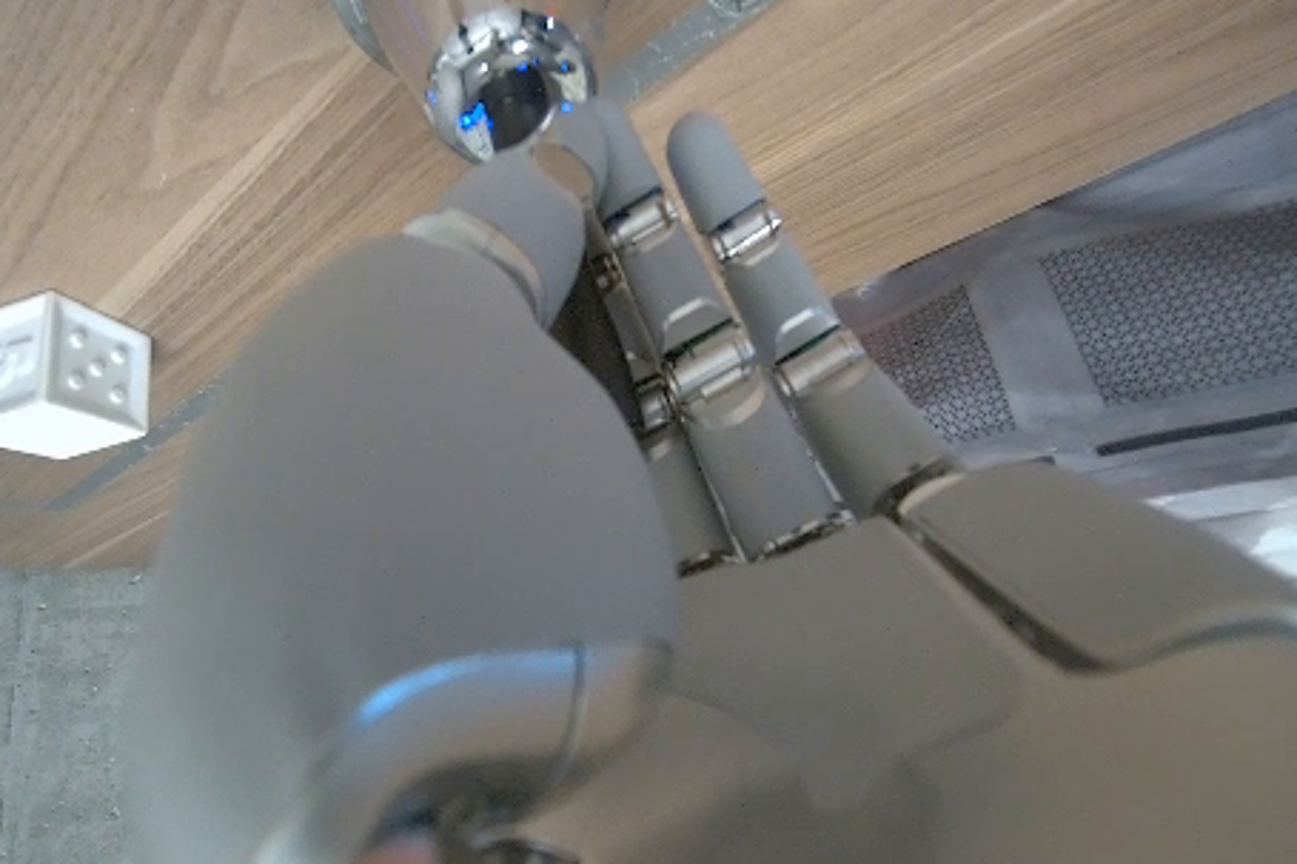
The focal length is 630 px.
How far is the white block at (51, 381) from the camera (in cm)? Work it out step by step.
Real size ~ 7.3 cm
Edge pixels: (42, 454), (62, 296)
Size in the image = sqrt((62 - 42)**2 + (454 - 296)**2) = 159 px
Distance from the camera = focal length * real size / size in the image = 630 * 7.3 / 159 = 28.9 cm
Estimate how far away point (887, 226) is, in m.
0.384
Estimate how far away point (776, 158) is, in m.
0.308
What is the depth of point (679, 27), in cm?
23.1
